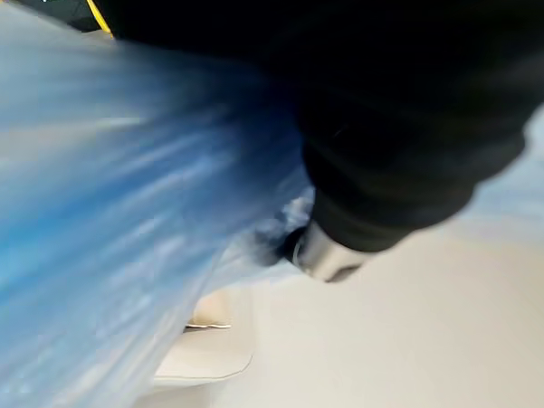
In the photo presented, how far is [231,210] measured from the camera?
9.4 centimetres

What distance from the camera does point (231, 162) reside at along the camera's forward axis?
0.299ft

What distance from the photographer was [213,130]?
0.293 ft

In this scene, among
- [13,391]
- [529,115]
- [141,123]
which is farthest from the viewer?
[13,391]

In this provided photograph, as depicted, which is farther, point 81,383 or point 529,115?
point 81,383

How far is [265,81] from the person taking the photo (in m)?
0.077

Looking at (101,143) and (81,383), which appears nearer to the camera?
(101,143)

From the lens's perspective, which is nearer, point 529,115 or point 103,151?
point 529,115

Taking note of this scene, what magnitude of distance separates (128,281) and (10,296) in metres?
0.046

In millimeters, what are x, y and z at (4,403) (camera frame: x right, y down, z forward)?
(-112, 84, 113)

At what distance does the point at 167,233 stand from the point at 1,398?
109mm

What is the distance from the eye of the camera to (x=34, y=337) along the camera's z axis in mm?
87

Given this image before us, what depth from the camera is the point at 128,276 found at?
0.090 meters

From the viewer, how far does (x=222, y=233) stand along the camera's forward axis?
0.095m

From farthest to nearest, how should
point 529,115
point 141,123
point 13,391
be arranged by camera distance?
point 13,391
point 141,123
point 529,115

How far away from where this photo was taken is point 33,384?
0.118m

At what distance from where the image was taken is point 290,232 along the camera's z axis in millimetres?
97

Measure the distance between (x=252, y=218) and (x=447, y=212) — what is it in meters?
0.055

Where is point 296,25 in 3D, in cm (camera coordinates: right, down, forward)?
(0.4, -3.0, 4.9)

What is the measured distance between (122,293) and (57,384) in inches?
2.94

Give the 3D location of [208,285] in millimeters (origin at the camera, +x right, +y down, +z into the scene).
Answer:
(-23, 30, 101)

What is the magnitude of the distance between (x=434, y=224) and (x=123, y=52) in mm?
89

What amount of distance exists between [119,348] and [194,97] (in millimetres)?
83
